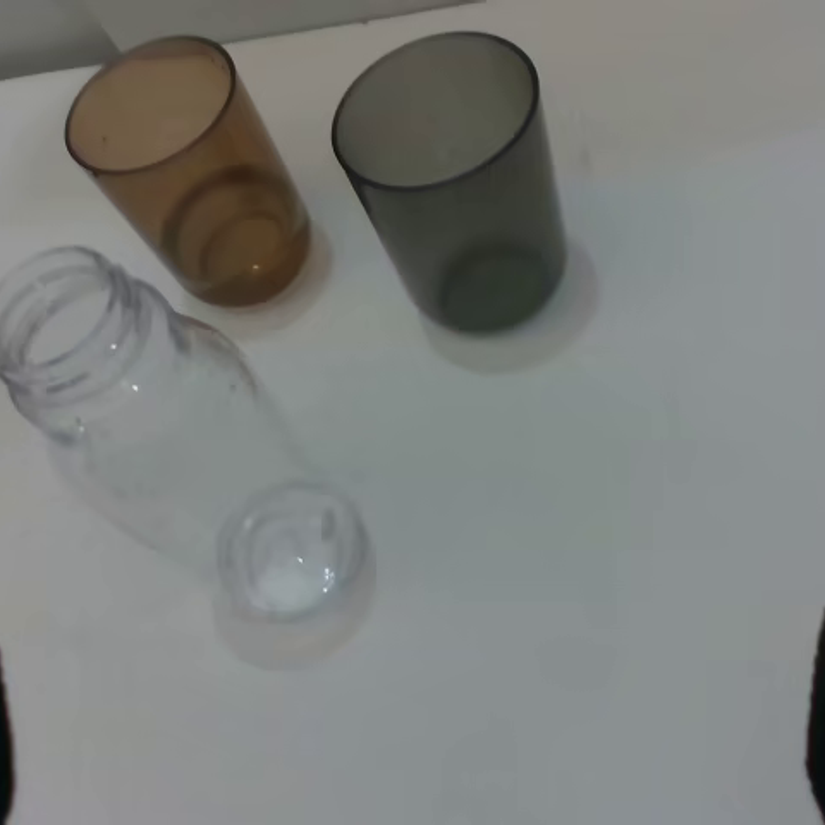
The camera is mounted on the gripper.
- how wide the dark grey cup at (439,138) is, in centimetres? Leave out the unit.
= 7
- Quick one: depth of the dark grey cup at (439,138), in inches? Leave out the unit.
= 16
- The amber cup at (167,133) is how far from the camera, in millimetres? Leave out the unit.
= 432
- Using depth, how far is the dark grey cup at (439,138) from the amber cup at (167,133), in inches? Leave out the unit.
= 5
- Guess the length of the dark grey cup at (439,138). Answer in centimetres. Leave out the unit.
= 11
